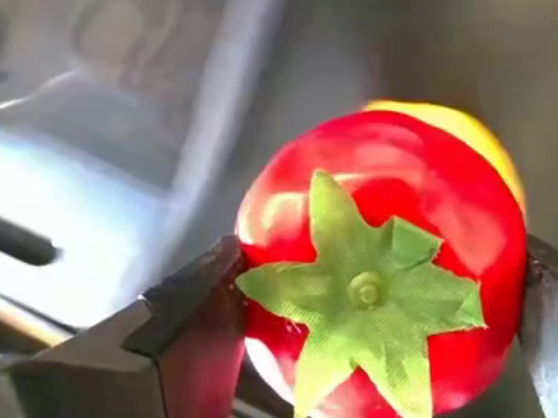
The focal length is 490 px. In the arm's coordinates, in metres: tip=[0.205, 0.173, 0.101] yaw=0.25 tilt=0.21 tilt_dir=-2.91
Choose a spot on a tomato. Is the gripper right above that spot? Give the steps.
Tomato: pixel (370, 295)
Spot straight below the gripper: (380, 261)
Gap right in the picture ≈ 0.001 m
Gap up in the picture ≈ 0.006 m (as if seen from straight overhead; perspective puts the point's pixel below the landing spot)
Picture right, in the arm's axes = (cos(yaw), sin(yaw)) = (cos(0.25), sin(0.25)) = (0.969, 0.247)
Picture up, in the arm's axes = (-sin(yaw), cos(yaw)) = (-0.247, 0.969)
Move = gap right × picture right + gap up × picture up = 0.001 × (0.969, 0.247) + 0.006 × (-0.247, 0.969) = (-0.001, 0.006) m
Goal = tip + move = (0.205, 0.173) + (-0.001, 0.006) = (0.204, 0.179) m
Distance to move = √((-0.001)² + 0.006²) = 0.006 m
Lined up (within 0.02 m)? 0.006 < 0.02, so yes
